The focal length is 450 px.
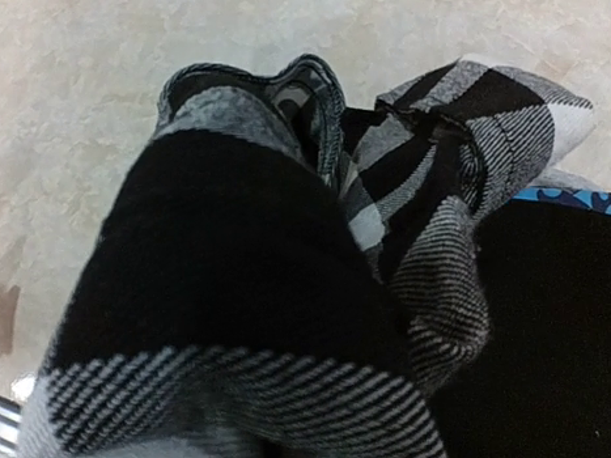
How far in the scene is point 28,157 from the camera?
15.36 inches

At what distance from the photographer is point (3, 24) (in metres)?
0.40

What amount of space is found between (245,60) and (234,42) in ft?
0.07

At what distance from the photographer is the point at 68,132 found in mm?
389

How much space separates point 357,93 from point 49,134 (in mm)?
305

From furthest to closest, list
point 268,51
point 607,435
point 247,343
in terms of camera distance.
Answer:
point 268,51 → point 607,435 → point 247,343

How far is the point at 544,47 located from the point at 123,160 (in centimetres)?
42.0

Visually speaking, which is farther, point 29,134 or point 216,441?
point 29,134

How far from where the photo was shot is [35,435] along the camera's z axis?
4.8 cm

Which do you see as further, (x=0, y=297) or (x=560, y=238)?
(x=0, y=297)

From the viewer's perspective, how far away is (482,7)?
37.5cm

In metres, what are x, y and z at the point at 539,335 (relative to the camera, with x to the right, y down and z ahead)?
(0.174, 0.081, 0.295)

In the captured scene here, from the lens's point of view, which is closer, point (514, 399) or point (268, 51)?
point (514, 399)

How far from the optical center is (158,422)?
5.2 centimetres

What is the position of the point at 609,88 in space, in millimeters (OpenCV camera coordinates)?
(309, -135, 364)

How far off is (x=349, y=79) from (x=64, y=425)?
0.37 metres

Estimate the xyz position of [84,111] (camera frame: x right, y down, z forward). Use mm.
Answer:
(-216, -113, 389)

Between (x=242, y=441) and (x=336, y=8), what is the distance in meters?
0.40

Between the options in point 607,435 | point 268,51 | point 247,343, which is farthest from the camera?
point 268,51

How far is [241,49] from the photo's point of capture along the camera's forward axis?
384mm

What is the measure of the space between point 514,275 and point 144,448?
297 mm

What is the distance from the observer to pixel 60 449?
4.7 centimetres

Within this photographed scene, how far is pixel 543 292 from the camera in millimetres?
292
